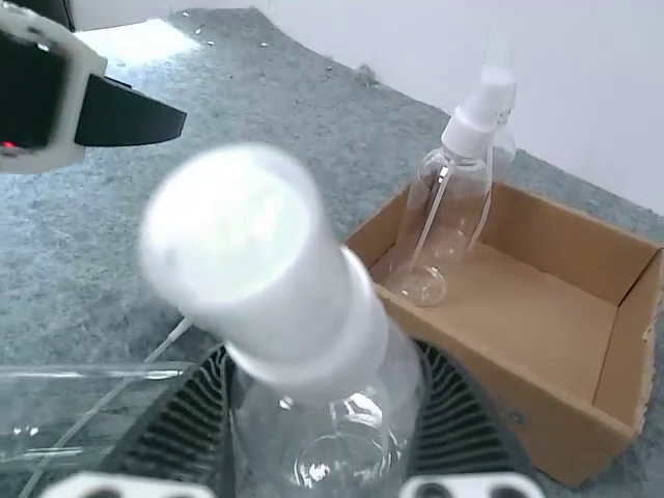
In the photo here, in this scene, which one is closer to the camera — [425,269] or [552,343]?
[552,343]

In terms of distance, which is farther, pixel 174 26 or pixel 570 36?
pixel 174 26

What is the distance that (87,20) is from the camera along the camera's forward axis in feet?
3.440

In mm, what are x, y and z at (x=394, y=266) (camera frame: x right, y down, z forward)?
(35, 11, 312)

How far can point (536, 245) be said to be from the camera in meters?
0.320

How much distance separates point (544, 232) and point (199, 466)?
0.934 ft

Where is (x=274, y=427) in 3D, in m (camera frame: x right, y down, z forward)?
(-0.015, 0.039, 0.103)

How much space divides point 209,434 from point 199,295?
0.040 metres

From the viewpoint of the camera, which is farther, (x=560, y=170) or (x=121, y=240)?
(x=560, y=170)

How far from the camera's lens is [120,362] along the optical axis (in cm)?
23.6

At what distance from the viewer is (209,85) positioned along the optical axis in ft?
1.585

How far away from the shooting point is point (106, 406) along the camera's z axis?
0.719ft

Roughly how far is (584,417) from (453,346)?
0.188 feet

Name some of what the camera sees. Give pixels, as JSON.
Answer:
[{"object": "upright clear bottle", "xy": [330, 437]}]

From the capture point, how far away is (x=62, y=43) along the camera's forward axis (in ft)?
0.458

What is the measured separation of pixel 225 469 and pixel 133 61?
521 mm

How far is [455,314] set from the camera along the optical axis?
0.286 m

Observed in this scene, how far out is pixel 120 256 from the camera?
11.37 inches
